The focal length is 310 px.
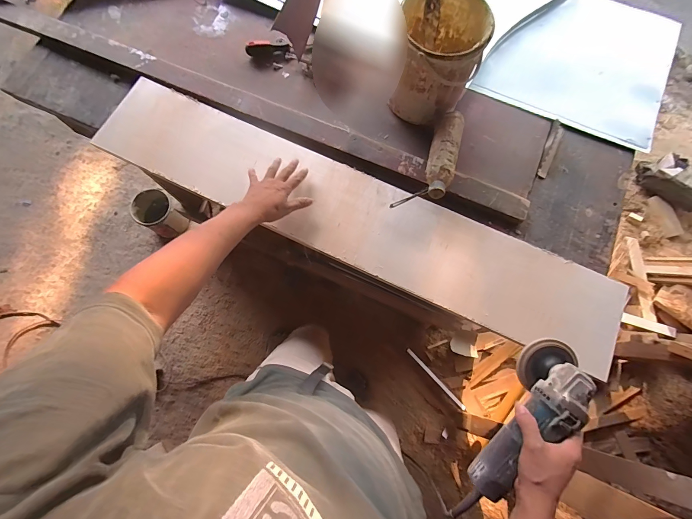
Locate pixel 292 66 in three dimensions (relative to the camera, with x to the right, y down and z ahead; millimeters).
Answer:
(-134, -482, 779)

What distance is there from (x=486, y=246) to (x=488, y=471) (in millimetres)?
402

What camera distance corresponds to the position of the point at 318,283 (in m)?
1.412

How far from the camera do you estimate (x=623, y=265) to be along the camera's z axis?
1.546 metres

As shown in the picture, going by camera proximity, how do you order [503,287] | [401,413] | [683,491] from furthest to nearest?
[401,413] → [683,491] → [503,287]

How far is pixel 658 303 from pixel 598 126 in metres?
1.241

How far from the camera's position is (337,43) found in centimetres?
77.0

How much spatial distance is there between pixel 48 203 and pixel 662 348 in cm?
291.9

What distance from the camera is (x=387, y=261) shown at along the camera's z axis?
25.37 inches

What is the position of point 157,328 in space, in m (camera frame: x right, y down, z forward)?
(-0.215, 0.079, 0.356)

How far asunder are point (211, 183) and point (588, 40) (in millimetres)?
1021

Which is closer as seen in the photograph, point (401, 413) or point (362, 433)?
point (362, 433)

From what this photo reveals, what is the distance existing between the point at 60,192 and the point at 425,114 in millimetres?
2011

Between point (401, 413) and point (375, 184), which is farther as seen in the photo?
point (401, 413)

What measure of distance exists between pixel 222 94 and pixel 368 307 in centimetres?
99.2

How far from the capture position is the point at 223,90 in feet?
2.415

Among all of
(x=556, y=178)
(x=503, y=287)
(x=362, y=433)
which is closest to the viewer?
(x=362, y=433)

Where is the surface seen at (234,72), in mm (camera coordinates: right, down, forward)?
(-280, -471, 785)

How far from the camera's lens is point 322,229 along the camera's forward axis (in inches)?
26.16

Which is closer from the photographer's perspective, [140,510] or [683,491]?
[140,510]

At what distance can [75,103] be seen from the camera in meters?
0.765

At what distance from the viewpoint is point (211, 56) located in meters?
0.804

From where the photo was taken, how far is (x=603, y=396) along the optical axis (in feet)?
4.743
